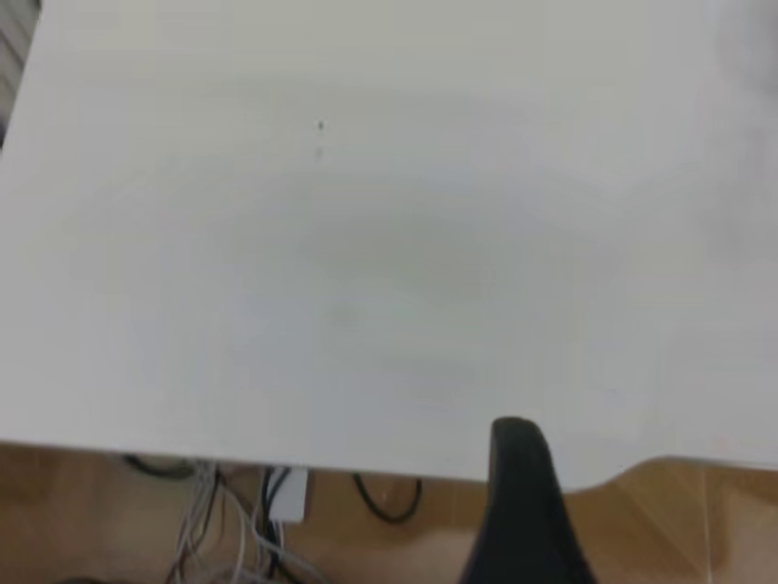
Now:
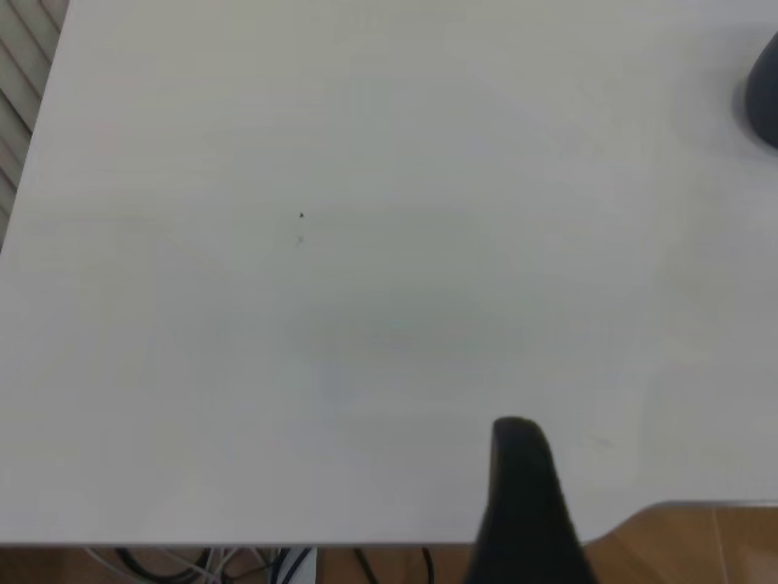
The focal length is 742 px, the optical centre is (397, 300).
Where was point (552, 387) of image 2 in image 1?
[563, 332]
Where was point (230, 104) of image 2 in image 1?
out of view
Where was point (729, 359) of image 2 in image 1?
[748, 318]
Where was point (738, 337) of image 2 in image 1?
[759, 296]
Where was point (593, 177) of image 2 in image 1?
[630, 115]
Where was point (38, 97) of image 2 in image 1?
out of view
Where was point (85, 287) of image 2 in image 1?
[93, 189]
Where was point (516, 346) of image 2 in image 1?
[531, 287]
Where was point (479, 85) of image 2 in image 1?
out of view
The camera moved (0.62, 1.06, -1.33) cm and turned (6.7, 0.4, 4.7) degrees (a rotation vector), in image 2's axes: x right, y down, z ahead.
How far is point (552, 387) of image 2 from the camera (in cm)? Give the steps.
Match in image 1: (563, 332)
Lens distortion: small
With the camera's turn undone = (563, 332) rotated by (-6.7, -0.4, -4.7) degrees = (565, 406)
Disparity in y = 406 − 387 = 19 px
Pixels from centre = 406 − 300 = 106 px
Depth = (focal length × move down − pixels from centre × move ahead) ÷ disparity = (742 × 1.06 − 106 × (-1.33)) ÷ 19 = (786.52 − (-140.98)) ÷ 19 = 927.5 ÷ 19 = 48.8 cm
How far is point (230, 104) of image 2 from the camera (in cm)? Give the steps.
Match in image 1: out of view, so can't triangulate
Depth by eye ≈ 59.7 cm
